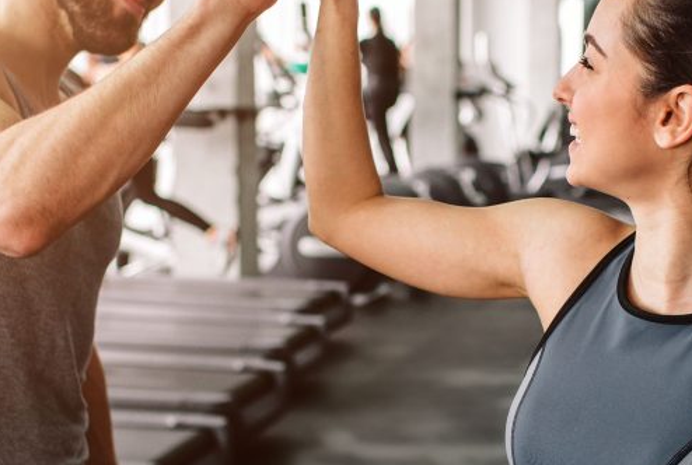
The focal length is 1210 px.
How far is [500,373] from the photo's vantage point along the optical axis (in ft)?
18.5

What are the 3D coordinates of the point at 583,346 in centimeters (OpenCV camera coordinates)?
(23, 11, 117)

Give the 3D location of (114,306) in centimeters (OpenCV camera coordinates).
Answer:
(-104, 33, 550)

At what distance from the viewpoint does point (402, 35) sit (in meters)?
14.7

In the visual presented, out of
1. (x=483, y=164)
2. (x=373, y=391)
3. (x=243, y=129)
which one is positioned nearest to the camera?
(x=373, y=391)

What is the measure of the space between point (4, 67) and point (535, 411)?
0.65m

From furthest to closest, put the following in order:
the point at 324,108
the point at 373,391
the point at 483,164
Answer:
the point at 483,164 > the point at 373,391 > the point at 324,108

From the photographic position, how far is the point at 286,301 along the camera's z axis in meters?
5.56

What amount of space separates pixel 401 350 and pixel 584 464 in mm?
5010

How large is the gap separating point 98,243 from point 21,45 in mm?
235

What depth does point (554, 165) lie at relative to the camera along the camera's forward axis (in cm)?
979

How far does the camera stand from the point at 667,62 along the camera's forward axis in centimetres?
113

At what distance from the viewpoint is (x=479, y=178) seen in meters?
9.08

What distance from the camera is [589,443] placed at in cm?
112

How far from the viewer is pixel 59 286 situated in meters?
1.33

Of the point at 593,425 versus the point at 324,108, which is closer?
the point at 593,425

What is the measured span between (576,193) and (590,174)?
30.2ft

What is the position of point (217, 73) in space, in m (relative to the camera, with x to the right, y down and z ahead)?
(-0.68, -0.85, 6.59)

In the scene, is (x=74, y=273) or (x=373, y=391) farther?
(x=373, y=391)

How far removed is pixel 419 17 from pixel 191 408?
7432 mm

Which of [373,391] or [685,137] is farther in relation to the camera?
[373,391]

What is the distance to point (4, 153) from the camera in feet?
3.35

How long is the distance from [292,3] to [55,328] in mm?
10681
